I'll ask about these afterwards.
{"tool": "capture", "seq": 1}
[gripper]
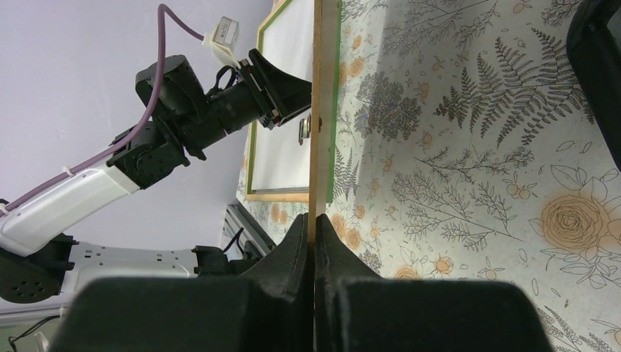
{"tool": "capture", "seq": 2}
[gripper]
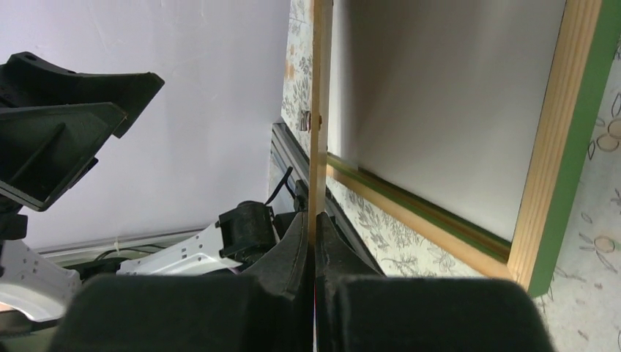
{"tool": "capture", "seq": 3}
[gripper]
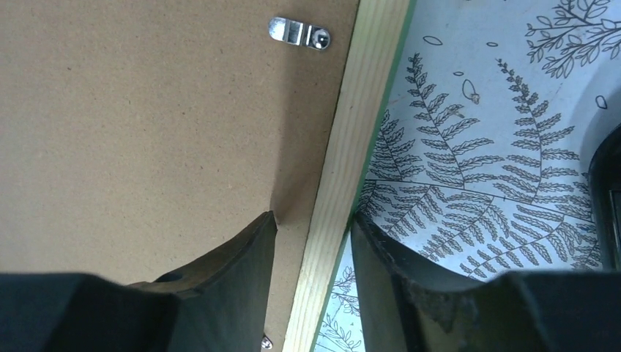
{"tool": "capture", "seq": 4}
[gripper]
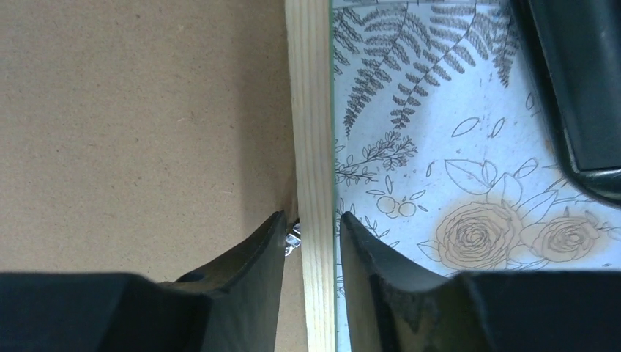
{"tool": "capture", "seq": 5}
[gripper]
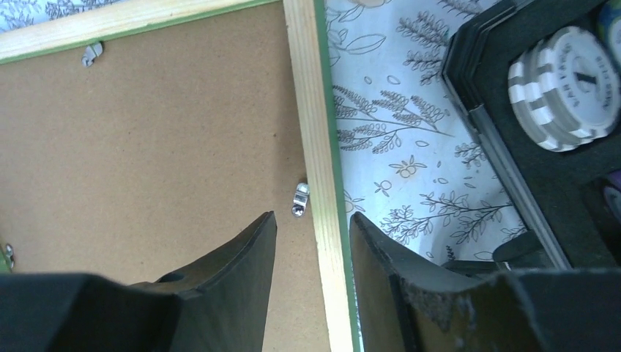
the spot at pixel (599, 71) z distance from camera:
9.8 centimeters
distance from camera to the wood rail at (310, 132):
17.0 centimeters
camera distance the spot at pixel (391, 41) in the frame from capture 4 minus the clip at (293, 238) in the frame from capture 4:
-2.8 centimeters
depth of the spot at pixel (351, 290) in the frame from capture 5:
19.6 centimeters
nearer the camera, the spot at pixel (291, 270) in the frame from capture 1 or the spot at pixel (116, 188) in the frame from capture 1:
the spot at pixel (291, 270) in the frame from capture 1
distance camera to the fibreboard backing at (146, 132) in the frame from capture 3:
16.9 centimeters
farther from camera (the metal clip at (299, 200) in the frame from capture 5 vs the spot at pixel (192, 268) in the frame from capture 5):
the metal clip at (299, 200) in the frame from capture 5
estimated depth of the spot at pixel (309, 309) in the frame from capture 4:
17.0 centimeters
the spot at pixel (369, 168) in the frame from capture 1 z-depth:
42.1 centimeters
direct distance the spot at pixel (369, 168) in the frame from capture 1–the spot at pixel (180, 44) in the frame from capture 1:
60.2 centimeters
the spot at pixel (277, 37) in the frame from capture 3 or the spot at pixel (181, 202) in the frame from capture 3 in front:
the spot at pixel (277, 37) in the frame from capture 3
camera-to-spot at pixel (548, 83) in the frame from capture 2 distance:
16.0 centimeters
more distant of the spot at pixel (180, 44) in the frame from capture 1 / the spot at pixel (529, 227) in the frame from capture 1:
the spot at pixel (180, 44) in the frame from capture 1
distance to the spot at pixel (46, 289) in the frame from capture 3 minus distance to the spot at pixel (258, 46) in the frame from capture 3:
-9.7 centimeters
